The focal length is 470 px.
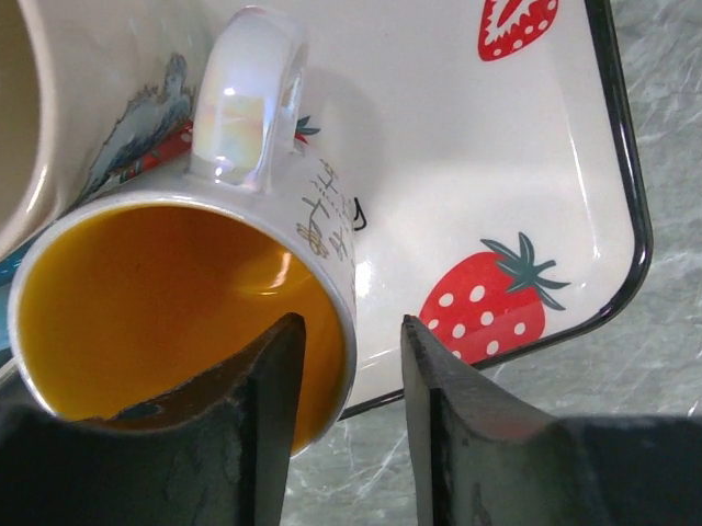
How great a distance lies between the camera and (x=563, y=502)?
3.4 centimetres

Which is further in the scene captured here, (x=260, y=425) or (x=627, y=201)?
(x=627, y=201)

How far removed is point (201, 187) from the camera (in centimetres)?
11.1

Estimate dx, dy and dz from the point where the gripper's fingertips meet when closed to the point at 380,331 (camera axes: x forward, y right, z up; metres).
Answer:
(0.107, 0.016, -0.019)

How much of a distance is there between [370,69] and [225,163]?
0.116 m

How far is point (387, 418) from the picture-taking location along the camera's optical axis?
11.21 inches

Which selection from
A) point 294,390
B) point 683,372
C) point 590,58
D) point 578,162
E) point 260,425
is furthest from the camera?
point 683,372

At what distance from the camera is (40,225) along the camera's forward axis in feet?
0.320

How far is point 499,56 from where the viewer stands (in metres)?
0.203

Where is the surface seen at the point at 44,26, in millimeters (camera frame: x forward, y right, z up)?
(75, -48, 37)

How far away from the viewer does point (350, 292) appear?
12.7 cm

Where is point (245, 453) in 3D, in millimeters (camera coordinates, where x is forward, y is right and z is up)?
(82, -18, -33)

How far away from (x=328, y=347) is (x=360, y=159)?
0.104m

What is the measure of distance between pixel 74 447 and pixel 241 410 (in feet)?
0.135

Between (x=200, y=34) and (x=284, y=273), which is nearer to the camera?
(x=200, y=34)

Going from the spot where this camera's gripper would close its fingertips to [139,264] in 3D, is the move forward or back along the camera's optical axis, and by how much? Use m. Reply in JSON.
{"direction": "forward", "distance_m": 0.027}

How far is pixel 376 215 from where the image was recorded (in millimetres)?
232

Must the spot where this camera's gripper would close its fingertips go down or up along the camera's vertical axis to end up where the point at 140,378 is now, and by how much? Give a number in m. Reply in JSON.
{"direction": "down", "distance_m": 0.020}

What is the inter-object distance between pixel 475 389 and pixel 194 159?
0.270 ft

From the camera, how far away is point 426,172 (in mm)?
224

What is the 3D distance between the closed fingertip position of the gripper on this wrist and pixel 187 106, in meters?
0.096

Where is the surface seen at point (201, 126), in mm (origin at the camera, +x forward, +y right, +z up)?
(114, -35, 32)

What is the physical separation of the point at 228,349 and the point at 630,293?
19.6 cm

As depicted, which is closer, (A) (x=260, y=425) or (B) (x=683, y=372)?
(A) (x=260, y=425)

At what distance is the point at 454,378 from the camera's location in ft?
0.297

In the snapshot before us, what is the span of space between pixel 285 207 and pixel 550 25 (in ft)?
0.505

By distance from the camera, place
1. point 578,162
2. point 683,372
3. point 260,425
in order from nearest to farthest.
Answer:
point 260,425 < point 578,162 < point 683,372
